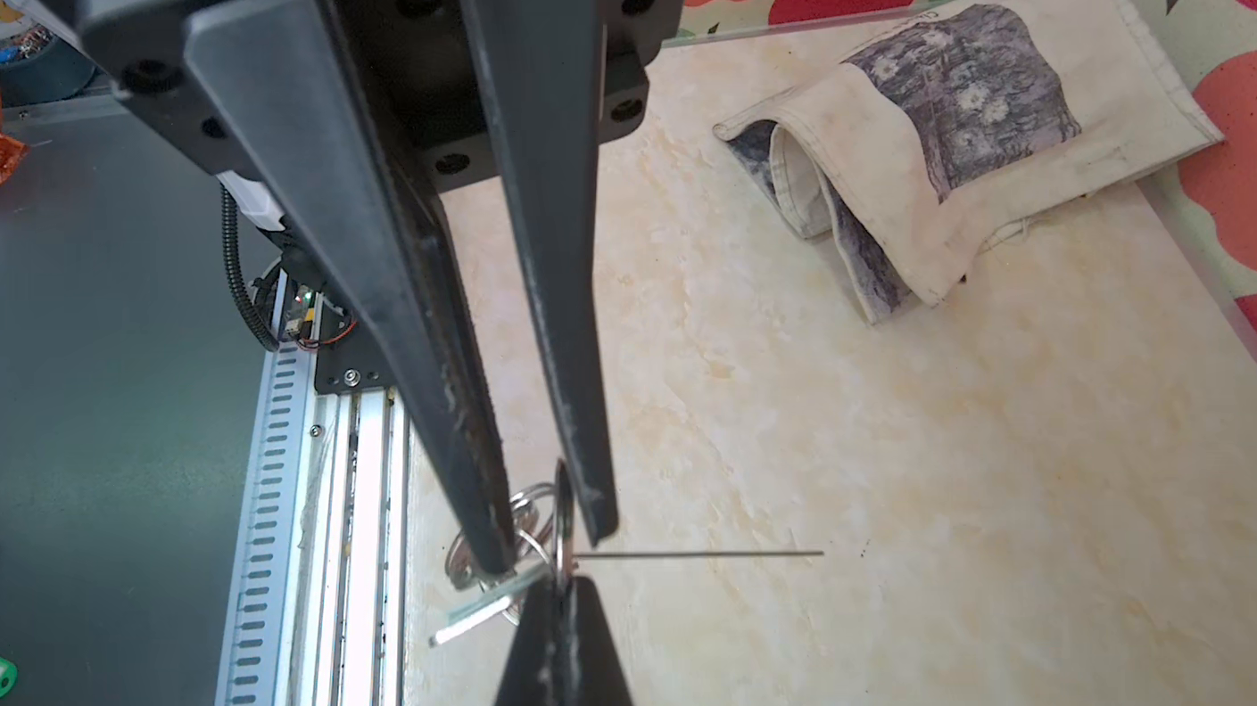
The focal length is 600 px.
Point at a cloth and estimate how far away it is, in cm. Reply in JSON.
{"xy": [1010, 102], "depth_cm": 53.4}
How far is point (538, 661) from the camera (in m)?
0.076
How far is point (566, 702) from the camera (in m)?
0.077
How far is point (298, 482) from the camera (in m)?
0.498
